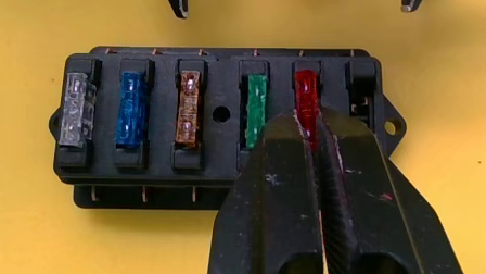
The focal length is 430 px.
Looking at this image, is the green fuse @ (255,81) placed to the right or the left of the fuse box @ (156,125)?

Right.

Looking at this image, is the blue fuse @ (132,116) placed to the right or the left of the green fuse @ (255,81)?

Left.

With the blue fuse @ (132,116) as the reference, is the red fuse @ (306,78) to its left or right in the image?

Right.

